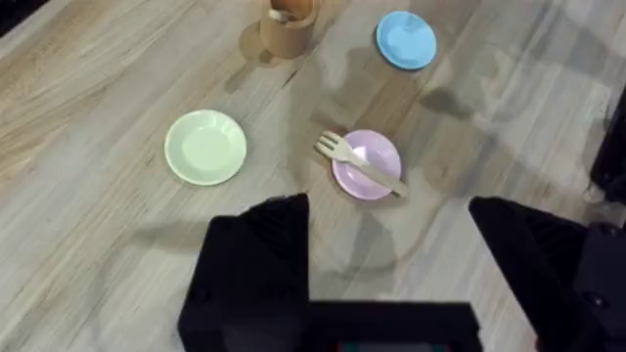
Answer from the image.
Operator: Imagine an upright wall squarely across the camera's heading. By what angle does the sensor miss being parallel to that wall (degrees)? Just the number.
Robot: 72
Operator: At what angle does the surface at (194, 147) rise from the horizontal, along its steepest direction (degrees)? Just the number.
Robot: 2
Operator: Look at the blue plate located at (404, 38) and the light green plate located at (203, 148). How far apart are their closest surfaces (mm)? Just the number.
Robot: 196
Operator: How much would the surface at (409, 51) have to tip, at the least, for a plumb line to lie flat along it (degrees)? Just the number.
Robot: 84
